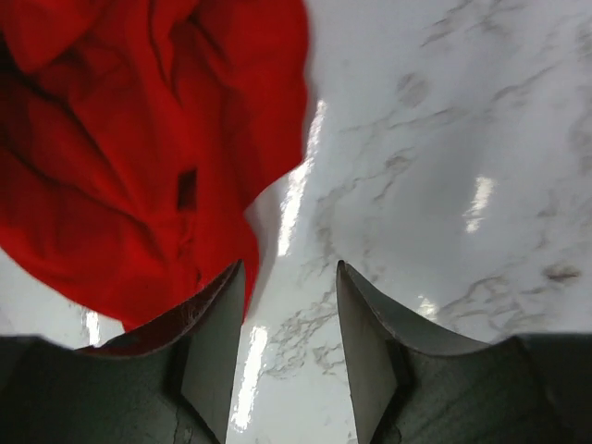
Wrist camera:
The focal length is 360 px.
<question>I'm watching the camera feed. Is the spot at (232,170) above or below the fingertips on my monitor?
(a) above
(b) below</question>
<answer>a</answer>
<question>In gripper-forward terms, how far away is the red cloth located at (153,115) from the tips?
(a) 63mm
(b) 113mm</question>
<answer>a</answer>
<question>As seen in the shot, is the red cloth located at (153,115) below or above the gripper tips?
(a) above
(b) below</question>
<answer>a</answer>
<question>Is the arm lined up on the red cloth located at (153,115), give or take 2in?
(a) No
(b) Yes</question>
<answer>a</answer>
